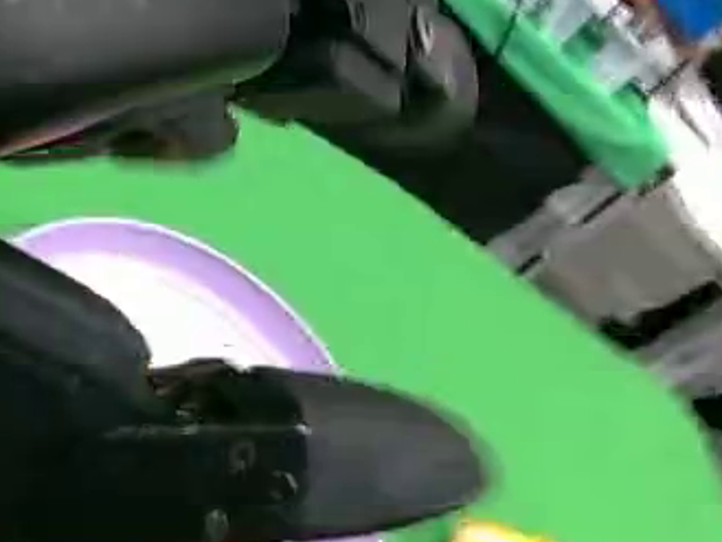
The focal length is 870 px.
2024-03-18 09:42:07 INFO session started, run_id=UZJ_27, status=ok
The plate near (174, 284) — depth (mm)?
403mm
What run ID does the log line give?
The run ID in the log line is UZJ_27.
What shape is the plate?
The plate is round.
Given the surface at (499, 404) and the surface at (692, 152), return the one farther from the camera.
the surface at (692, 152)
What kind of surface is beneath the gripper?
A plain green tabletop.
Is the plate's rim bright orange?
No, the rim is purple.
